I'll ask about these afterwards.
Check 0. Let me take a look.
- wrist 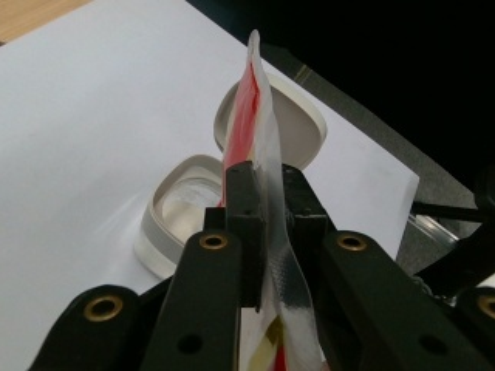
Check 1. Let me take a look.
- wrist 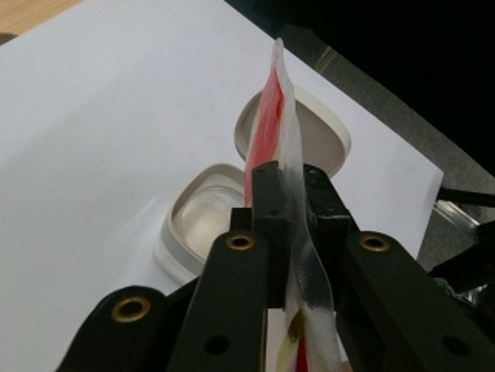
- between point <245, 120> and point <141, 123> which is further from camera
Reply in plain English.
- Measured from the camera, the farther of point <245, 120> and point <141, 123> is point <141, 123>.
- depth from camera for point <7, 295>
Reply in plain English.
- The depth of point <7, 295> is 26.1 cm.
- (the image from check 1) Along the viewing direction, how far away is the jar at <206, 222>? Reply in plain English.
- The image puts the jar at <206, 222> at a depth of 33.8 cm.
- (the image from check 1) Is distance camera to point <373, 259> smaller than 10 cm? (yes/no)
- Yes
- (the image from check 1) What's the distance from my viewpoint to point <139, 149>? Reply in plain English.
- From where the picture was taken, point <139, 149> is about 34.4 cm away.
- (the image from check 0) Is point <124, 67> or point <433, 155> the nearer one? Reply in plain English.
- Between point <433, 155> and point <124, 67>, the nearer to the camera turns out to be point <124, 67>.
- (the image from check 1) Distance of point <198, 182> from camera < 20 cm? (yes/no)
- No
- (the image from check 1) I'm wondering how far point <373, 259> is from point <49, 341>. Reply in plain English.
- The actual distance between point <49, 341> and point <373, 259> is close to 28.1 cm.
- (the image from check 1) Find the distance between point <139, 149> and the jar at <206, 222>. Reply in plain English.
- Straight-line distance, point <139, 149> to the jar at <206, 222>: 10.1 cm.
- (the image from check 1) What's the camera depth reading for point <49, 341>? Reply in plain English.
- The z-distance from the camera to point <49, 341> is 25.9 cm.
